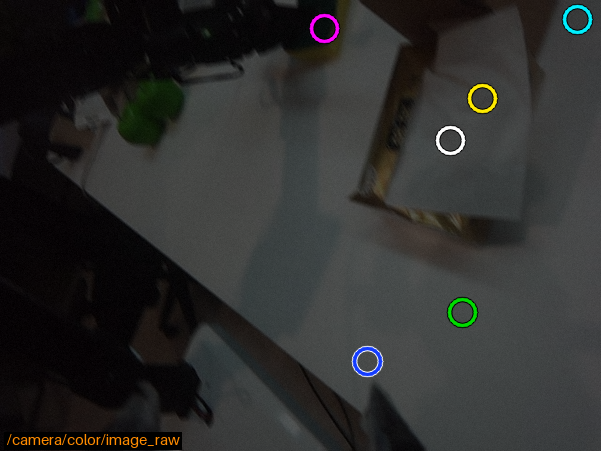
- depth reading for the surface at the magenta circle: 47.8 cm.
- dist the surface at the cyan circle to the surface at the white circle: 13.0 cm.
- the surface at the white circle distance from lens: 28.9 cm.
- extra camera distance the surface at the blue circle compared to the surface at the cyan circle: 7.2 cm.
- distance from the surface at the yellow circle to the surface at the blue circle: 23.1 cm.
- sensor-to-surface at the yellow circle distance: 27.7 cm.
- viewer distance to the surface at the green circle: 31.9 cm.
